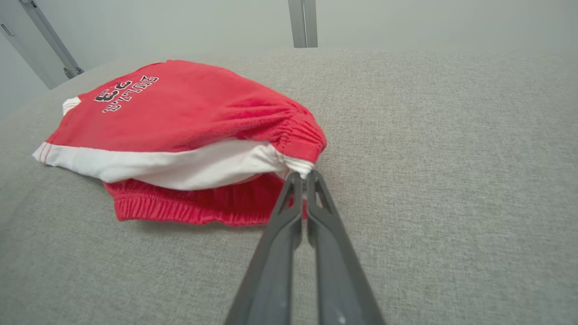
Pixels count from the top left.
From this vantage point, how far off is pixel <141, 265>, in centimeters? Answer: 15.8 centimeters or so.
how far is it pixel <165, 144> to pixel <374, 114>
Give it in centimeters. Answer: Roughly 17.5 centimeters in a straight line.
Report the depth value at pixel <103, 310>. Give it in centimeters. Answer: Somewhere near 14.5 centimeters.
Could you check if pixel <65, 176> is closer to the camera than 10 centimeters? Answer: no
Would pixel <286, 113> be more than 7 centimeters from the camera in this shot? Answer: yes
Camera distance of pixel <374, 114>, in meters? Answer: It's 0.218 meters away.
